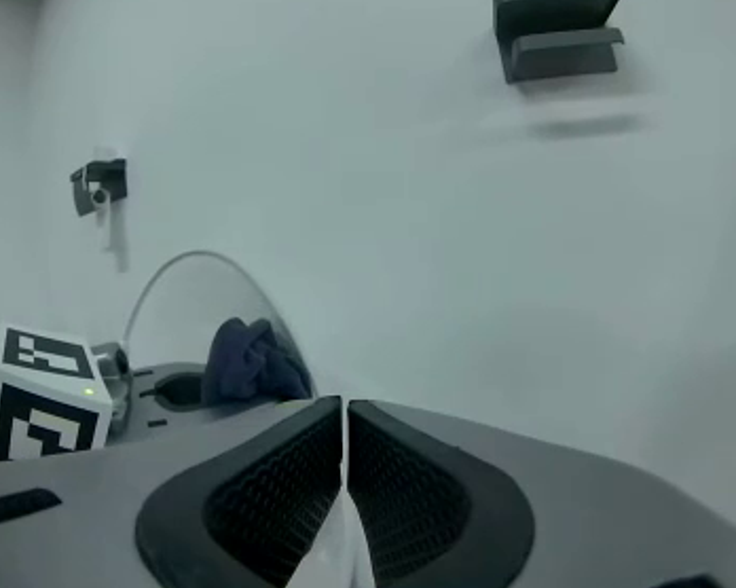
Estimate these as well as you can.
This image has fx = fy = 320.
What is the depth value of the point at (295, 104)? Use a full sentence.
Looking through the camera, the point at (295, 104) is about 49.7 centimeters away.
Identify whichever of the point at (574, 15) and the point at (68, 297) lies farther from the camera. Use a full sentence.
Out of the point at (574, 15) and the point at (68, 297), the one further from the camera is the point at (68, 297).
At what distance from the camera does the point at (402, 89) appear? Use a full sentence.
The image puts the point at (402, 89) at a depth of 43.3 centimeters.
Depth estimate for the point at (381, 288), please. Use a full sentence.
The distance between the lens and the point at (381, 288) is 52.8 centimeters.
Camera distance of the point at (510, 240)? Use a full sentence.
In this image, the depth of the point at (510, 240) is roughly 44.0 centimeters.
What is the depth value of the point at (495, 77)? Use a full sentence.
The camera's distance to the point at (495, 77) comes out to 38.4 centimeters.
